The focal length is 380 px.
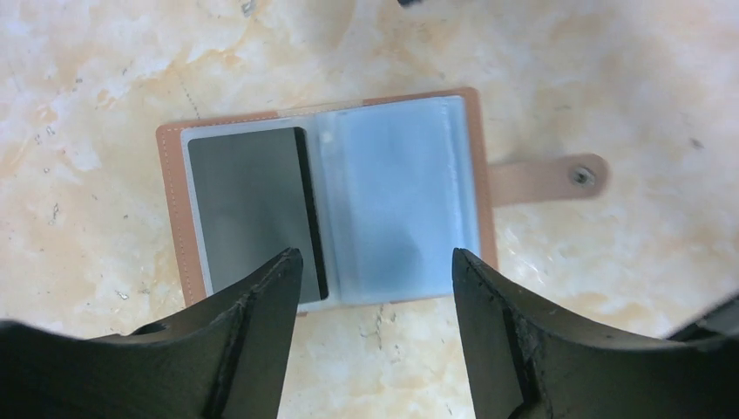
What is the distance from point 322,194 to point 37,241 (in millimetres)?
145

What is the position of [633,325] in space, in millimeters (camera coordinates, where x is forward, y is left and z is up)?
(207, -144, -64)

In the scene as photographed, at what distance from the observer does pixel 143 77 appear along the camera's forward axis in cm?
18.3

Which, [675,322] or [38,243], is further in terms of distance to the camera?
[675,322]

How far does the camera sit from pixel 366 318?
0.650ft

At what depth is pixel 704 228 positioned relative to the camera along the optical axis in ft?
0.675

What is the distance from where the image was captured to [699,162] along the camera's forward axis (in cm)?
20.3

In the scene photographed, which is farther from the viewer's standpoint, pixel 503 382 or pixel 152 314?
pixel 152 314

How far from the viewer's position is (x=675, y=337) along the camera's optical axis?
20.9 centimetres

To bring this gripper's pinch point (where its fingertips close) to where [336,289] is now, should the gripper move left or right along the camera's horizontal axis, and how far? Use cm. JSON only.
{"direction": "left", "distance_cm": 1.9}

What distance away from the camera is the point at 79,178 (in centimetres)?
18.4

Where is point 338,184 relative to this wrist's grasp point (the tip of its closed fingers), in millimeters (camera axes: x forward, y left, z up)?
(32, 18, 31)

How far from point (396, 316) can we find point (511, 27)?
16.1 centimetres

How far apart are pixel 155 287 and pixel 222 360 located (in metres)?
0.142

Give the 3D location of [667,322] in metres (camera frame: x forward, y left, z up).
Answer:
(0.208, -0.164, -0.063)

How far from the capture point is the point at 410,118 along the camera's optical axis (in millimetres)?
179

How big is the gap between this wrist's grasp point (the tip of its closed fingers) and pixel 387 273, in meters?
0.038

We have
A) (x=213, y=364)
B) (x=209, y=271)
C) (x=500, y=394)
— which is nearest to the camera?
(x=213, y=364)

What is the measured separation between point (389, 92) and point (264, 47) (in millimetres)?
66

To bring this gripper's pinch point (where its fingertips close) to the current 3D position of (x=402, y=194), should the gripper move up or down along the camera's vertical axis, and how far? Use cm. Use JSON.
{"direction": "up", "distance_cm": 2.7}

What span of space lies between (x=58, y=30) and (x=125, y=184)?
79 millimetres

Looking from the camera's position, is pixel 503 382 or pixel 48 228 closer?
pixel 503 382

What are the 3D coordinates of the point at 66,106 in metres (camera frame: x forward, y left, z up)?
(0.182, 0.151, 0.050)

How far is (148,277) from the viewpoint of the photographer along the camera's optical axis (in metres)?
0.190

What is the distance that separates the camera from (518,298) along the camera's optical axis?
0.311ft

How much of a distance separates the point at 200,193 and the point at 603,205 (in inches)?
8.14

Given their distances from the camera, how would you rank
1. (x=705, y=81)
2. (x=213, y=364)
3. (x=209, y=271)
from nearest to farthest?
(x=213, y=364) → (x=209, y=271) → (x=705, y=81)
